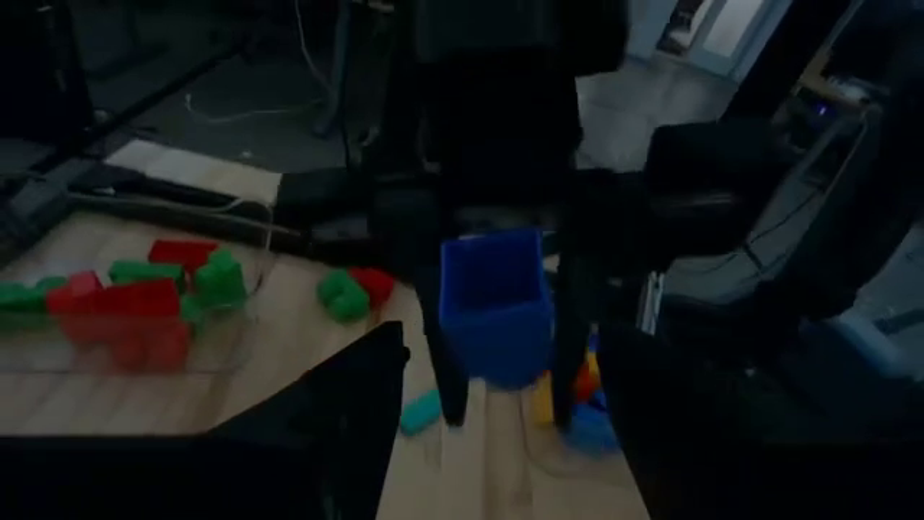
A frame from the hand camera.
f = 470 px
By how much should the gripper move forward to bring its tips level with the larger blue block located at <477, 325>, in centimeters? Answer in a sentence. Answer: Only counting the approach direction, the larger blue block located at <477, 325> is forward of the fingertip plane by 2.6 centimetres.
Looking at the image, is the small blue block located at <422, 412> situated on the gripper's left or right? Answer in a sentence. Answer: In the photo, the small blue block located at <422, 412> is found to the left of the gripper.
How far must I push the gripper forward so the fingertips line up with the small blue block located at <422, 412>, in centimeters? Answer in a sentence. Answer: In the gripper's forward direction, the gap from the tips to the small blue block located at <422, 412> measures 29.4 centimetres.
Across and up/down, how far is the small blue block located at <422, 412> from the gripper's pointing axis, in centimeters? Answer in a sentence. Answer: Aligning the claw with the small blue block located at <422, 412> in the gripper's own frame takes 5.4 centimetres to the left and 24.5 centimetres down.
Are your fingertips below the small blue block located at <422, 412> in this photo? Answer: No.
